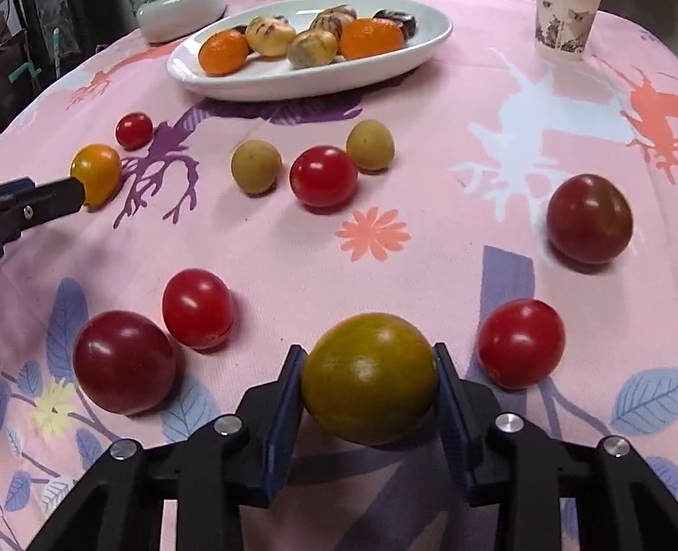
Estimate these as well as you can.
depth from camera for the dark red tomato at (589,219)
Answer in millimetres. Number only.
122
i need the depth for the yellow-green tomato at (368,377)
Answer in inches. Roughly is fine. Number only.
4
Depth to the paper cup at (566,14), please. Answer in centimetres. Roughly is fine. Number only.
23
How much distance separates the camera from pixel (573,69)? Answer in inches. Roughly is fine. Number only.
10
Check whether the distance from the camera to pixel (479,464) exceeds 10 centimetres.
nope
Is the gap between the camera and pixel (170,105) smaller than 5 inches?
nope
